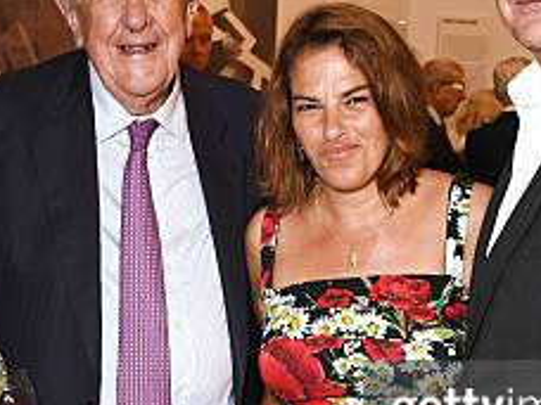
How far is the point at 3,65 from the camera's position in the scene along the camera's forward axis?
155 inches

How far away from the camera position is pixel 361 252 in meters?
1.94

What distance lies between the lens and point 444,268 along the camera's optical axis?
74.6 inches

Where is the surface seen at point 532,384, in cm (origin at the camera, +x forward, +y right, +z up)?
(140, 34, -24)

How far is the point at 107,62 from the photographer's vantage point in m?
2.07

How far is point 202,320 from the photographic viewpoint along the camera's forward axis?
6.75 ft

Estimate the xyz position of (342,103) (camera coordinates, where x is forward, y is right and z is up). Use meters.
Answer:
(1.94, 0.13, 0.18)

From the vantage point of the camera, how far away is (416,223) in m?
1.94

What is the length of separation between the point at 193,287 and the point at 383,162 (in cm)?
44

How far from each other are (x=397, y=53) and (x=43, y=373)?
2.85 feet

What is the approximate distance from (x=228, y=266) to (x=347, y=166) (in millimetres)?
338

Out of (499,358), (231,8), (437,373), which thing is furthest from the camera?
(231,8)

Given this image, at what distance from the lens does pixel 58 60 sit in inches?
87.9

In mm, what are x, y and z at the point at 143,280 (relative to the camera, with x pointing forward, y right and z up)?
(2009, -239, -147)

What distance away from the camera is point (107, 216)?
207 cm

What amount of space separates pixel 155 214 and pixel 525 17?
2.80 feet

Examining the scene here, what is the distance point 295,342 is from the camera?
189 cm

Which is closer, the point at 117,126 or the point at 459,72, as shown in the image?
the point at 117,126

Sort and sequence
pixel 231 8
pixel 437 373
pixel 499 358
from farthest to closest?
pixel 231 8 → pixel 437 373 → pixel 499 358

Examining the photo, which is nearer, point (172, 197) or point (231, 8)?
point (172, 197)

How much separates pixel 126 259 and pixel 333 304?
41 centimetres

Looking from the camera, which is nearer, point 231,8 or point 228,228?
point 228,228

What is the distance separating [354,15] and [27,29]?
7.82 ft
